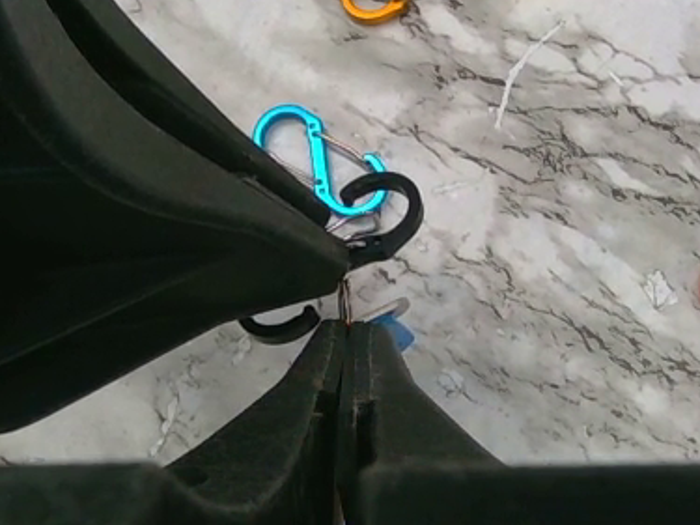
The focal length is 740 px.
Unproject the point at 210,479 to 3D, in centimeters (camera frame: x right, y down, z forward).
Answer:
(-1.4, 2.1, 7.3)

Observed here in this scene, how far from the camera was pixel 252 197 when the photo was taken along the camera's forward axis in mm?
129

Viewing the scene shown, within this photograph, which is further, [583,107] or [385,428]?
[583,107]

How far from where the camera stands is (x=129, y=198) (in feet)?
0.31

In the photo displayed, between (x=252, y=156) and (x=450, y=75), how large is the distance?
4.97 inches

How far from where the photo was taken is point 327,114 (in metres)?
0.25

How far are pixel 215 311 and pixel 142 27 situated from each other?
0.16 meters

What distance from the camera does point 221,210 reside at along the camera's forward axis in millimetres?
116

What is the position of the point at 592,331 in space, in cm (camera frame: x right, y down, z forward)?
(7.3, 2.1, 21.8)

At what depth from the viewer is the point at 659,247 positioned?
219 mm

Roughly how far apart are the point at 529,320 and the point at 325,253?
0.313 ft

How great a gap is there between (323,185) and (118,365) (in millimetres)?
115

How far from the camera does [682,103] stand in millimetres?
226

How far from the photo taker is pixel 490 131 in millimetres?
237

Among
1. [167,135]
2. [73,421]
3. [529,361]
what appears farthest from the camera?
[73,421]

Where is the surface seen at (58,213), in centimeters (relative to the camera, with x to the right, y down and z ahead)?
(-4.2, -0.7, 10.8)

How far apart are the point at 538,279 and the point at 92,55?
0.16 m

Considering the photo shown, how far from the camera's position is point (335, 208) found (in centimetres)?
23.7

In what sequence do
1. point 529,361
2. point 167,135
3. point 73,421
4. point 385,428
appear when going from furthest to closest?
point 73,421, point 529,361, point 167,135, point 385,428

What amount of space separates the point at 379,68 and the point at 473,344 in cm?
9.8

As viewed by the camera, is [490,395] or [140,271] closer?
[140,271]

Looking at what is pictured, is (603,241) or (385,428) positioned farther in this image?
(603,241)

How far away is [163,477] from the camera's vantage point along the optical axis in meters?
0.04
